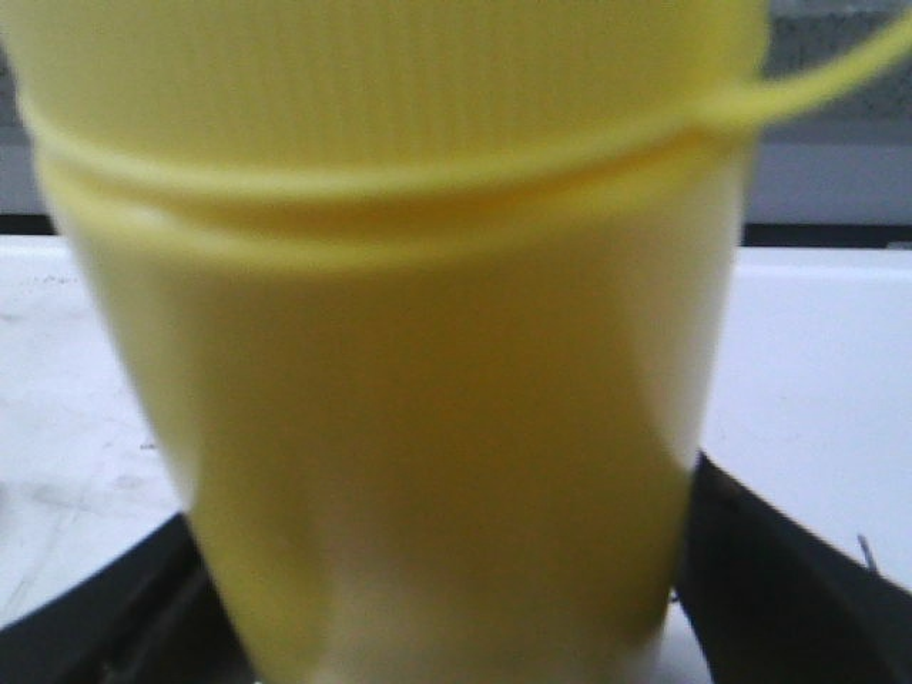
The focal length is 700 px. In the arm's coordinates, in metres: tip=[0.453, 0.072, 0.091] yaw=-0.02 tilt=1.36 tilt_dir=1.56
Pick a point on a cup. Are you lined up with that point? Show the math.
Cup: at (403, 248)
Where the gripper would land if lowered vertically: (469, 517)
Offset right in the picture ≈ -0.005 m
Offset up in the picture ≈ 0.002 m
Picture right, in the arm's axes = (cos(yaw), sin(yaw)) = (cos(-0.02), sin(-0.02)) = (1.000, -0.020)
Picture up, in the arm's axes = (-sin(yaw), cos(yaw)) = (0.020, 1.000)
Move = offset right · picture right + offset up · picture up = -0.005 · (1.000, -0.020) + 0.002 · (0.020, 1.000) = (-0.005, 0.002) m
Target = tip + move = (0.453, 0.072) + (-0.005, 0.002) = (0.448, 0.074) m
Distance to move = √((-0.005)² + 0.002²) = 0.005 m
Lined up (within 0.02 m)? 0.005 < 0.02, so yes
